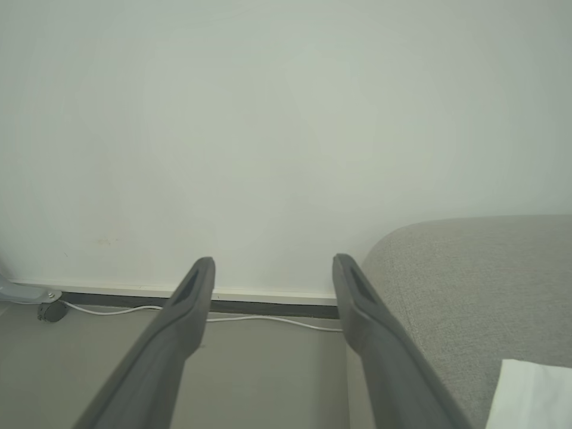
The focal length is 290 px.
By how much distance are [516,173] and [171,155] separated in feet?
1.988

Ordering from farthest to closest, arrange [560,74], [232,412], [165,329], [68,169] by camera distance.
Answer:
1. [68,169]
2. [232,412]
3. [560,74]
4. [165,329]

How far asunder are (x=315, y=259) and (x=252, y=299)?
0.199 meters

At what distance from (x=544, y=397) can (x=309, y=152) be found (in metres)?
0.437

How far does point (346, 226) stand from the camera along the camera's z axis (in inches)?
23.42

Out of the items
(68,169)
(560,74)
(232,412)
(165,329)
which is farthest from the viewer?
(68,169)

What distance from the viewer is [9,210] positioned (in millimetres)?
671

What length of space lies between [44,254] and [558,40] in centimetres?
111.9

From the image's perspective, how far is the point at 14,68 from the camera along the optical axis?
0.505m

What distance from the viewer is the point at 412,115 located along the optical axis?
481 mm

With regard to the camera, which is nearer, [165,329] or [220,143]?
[165,329]

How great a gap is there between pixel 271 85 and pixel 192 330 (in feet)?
1.527

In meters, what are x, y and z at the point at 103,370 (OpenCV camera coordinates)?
(-0.414, 0.353, 0.609)

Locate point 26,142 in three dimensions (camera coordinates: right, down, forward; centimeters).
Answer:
(-53.6, -15.0, 57.6)

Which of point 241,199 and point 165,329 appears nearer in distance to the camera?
point 165,329

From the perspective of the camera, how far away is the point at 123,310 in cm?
77.8

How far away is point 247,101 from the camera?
1.630 feet

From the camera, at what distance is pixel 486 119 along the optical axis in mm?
472

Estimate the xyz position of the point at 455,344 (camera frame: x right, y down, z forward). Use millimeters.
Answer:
(131, 100, 225)

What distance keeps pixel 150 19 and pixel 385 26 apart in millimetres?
346

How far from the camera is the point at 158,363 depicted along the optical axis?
6.3 centimetres

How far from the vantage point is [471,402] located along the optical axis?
0.184 metres
